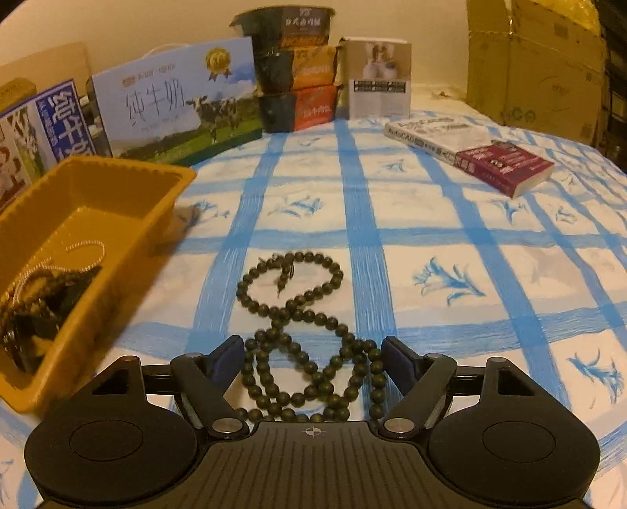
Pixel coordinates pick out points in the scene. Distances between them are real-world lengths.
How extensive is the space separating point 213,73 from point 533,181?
0.502 m

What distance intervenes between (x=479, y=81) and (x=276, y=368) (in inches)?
37.02

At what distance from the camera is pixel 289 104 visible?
0.472 metres

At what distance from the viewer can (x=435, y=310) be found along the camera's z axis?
0.620ft

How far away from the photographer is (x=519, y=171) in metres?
0.315

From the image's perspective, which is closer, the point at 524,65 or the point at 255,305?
the point at 255,305

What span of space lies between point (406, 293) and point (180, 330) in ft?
0.535

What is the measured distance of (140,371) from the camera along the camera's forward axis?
7.4 centimetres

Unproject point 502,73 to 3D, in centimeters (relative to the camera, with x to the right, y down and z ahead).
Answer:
(49.3, -51.4, 51.1)

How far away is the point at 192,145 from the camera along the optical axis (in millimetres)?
405

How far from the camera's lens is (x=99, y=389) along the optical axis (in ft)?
0.204

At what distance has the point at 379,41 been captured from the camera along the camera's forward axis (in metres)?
0.426

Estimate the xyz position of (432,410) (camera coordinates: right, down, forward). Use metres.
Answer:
(0.029, 0.035, 0.062)

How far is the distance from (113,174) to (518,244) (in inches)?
17.29

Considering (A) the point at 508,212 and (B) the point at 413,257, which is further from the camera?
(A) the point at 508,212

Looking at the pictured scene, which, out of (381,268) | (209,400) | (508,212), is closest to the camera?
(209,400)

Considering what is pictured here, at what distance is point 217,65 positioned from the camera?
1.177 ft

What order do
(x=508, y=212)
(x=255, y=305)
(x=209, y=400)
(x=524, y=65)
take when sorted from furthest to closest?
(x=524, y=65), (x=508, y=212), (x=255, y=305), (x=209, y=400)

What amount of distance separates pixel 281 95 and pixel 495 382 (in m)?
0.531

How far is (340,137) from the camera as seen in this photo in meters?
0.458

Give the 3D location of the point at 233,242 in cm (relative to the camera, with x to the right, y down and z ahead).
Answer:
(-7.2, -2.6, 26.0)

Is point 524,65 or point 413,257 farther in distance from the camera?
point 524,65

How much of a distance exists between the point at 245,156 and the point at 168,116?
13.9 cm
